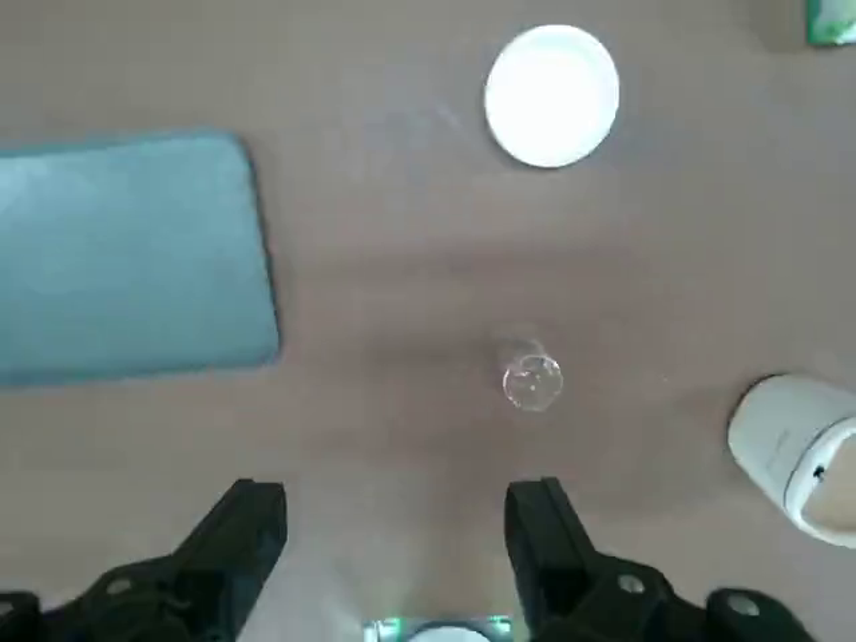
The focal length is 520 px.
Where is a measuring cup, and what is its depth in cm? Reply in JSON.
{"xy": [531, 383], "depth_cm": 58.9}
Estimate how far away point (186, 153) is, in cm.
50.6
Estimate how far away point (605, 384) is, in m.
0.593
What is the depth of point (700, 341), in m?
0.579
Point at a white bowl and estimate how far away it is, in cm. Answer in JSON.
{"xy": [551, 94], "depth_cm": 49.6}
